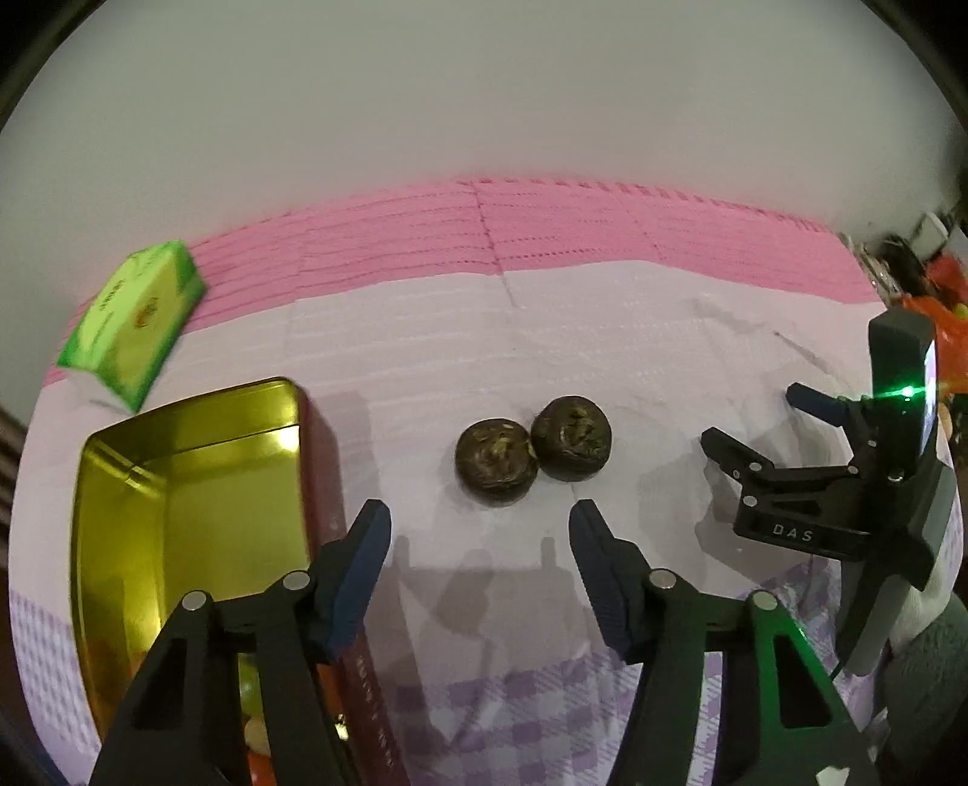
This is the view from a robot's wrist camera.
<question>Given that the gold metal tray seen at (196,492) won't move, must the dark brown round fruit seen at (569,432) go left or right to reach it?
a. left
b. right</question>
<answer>a</answer>
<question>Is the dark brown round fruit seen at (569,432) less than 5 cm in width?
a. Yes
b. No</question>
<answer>a</answer>
